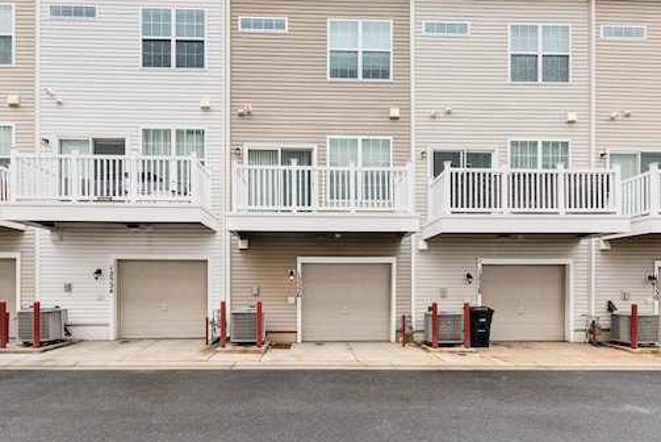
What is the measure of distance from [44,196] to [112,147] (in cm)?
228

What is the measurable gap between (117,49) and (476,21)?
9030mm

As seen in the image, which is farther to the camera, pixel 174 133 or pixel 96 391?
pixel 174 133

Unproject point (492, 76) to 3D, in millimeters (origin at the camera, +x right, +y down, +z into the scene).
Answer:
(4138, -3692, 11322)

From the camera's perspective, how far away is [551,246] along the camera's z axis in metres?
11.3

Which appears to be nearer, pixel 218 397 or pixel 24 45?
pixel 218 397

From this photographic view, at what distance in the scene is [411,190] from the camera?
30.5 ft

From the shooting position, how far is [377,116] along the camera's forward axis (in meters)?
11.2

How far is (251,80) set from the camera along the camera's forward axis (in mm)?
10970

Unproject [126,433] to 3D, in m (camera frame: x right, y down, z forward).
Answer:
(-2.47, 2.56, 5.51)

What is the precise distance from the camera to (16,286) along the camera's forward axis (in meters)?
10.8

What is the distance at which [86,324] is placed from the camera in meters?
10.7

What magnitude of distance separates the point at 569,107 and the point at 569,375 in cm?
671

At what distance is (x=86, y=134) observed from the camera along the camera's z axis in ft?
35.0

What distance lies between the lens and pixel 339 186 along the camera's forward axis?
9.81m

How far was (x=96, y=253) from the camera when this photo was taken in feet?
35.1

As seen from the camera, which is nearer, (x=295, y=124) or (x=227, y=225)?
(x=227, y=225)

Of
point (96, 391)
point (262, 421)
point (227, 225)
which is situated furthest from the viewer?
point (227, 225)

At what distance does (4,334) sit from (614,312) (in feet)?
45.0

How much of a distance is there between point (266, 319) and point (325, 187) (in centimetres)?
350

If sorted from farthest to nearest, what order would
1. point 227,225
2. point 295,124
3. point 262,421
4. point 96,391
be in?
point 295,124 > point 227,225 > point 96,391 > point 262,421

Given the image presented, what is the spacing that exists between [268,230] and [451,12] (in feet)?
24.0

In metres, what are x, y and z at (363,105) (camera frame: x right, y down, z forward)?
(0.83, -2.90, 11.14)
